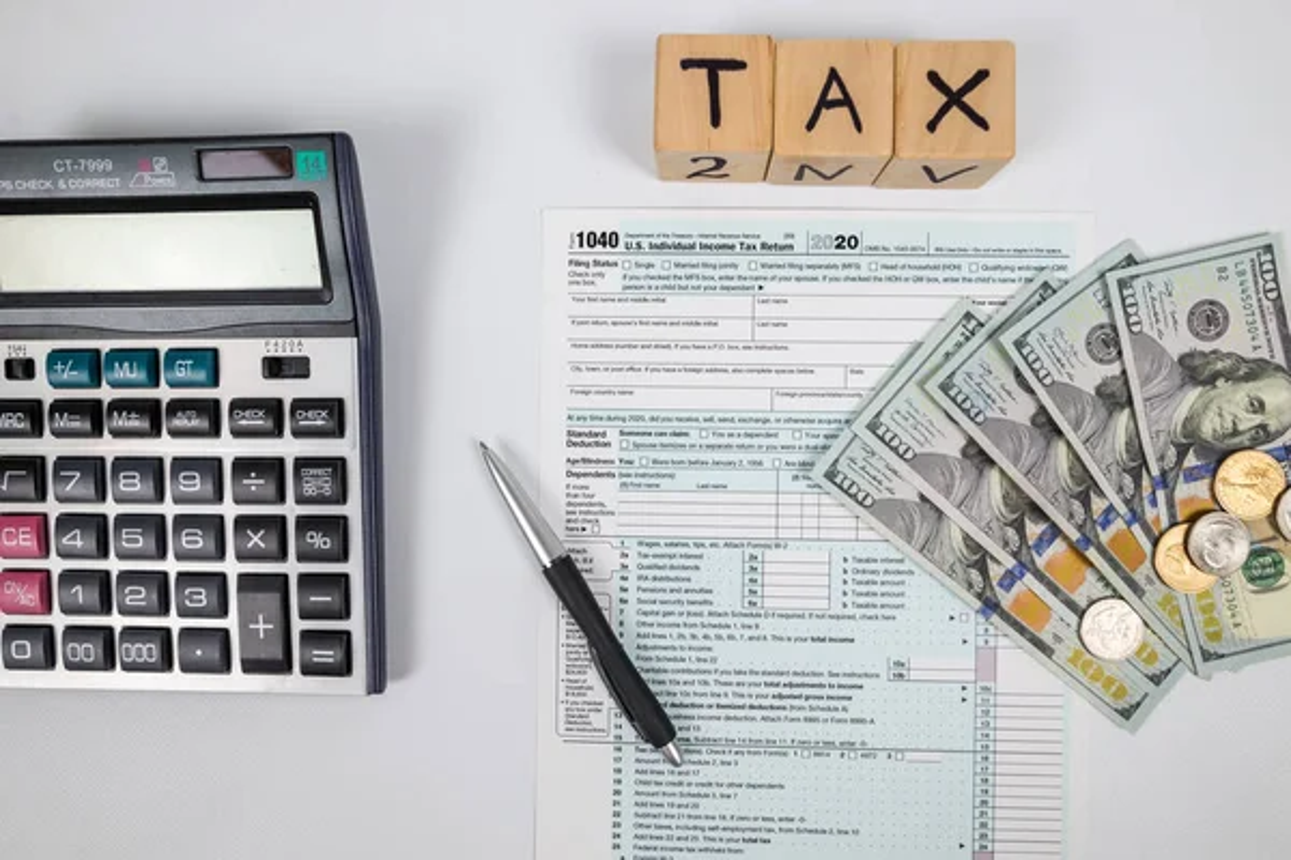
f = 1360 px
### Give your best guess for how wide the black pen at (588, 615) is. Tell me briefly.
I'd put it at 1.0 centimeters.

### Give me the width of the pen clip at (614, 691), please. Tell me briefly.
Something like 0.3 centimeters.

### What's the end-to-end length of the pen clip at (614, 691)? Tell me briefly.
Roughly 4.1 centimeters.

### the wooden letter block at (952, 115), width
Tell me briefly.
Roughly 4.3 centimeters.

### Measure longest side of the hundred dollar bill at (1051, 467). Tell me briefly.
around 14.9 centimeters

